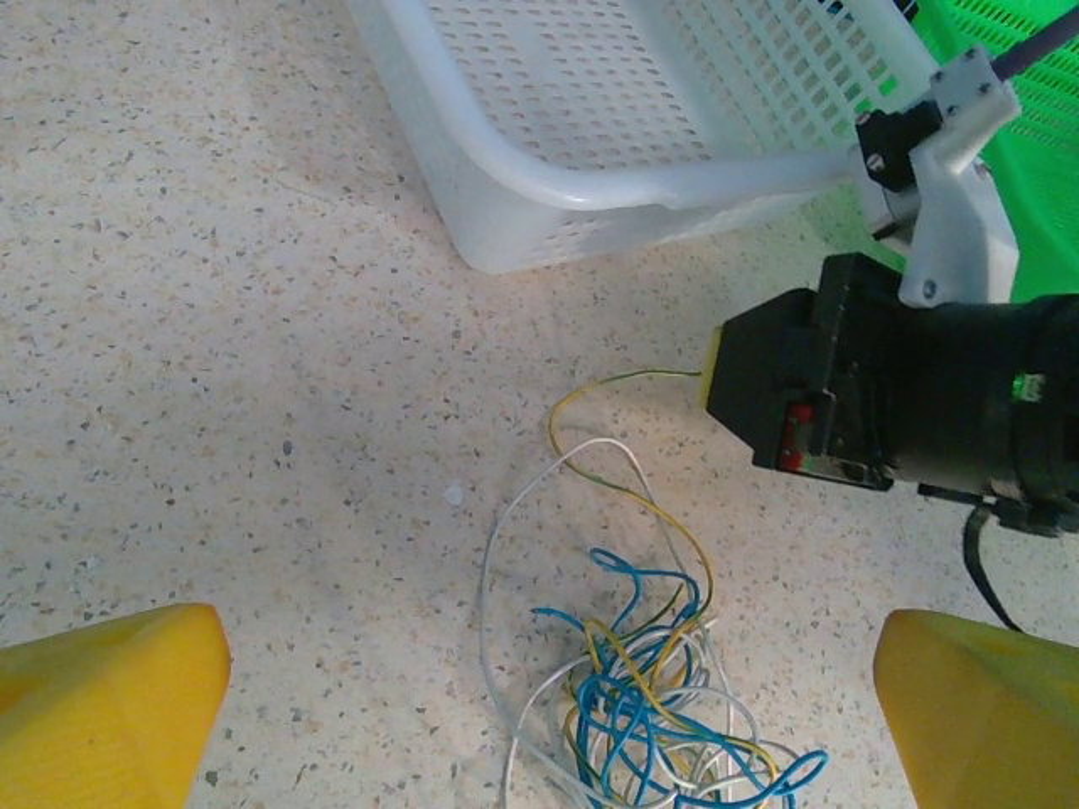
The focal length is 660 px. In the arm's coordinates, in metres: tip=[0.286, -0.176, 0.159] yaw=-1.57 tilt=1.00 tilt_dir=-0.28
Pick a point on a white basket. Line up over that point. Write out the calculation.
White basket: pixel (579, 127)
Going straight down, the gripper lands at: (376, 693)
Offset right in the image: about 0.072 m
Offset up in the image: about 0.281 m
Image right, in the arm's axes = (cos(yaw), sin(yaw)) = (cos(-1.57), sin(-1.57)) = (0.001, -1.000)
Image up, in the arm's axes = (-sin(yaw), cos(yaw)) = (1.000, 0.001)
Move = offset right * image right + offset up * image up = 0.072 * (0.001, -1.000) + 0.281 * (1.000, 0.001) = (0.281, -0.072) m
Goal = tip + move = (0.286, -0.176) + (0.281, -0.072) = (0.567, -0.248) m
Distance to move = sqrt(0.281^2 + (-0.072)^2) = 0.290 m
Already lined up (within 0.02 m)? 0.290 >= 0.02, so no
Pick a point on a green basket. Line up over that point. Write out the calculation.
Green basket: pixel (1047, 223)
Going straight down, the gripper lands at: (376, 693)
Offset right in the image: about 0.273 m
Offset up in the image: about 0.206 m
Image right, in the arm's axes = (cos(yaw), sin(yaw)) = (cos(-1.57), sin(-1.57)) = (0.001, -1.000)
Image up, in the arm's axes = (-sin(yaw), cos(yaw)) = (1.000, 0.001)
Move = offset right * image right + offset up * image up = 0.273 * (0.001, -1.000) + 0.206 * (1.000, 0.001) = (0.206, -0.273) m
Goal = tip + move = (0.286, -0.176) + (0.206, -0.273) = (0.492, -0.449) m
Distance to move = sqrt(0.206^2 + (-0.273)^2) = 0.342 m
Already lined up (within 0.02 m)? 0.342 >= 0.02, so no
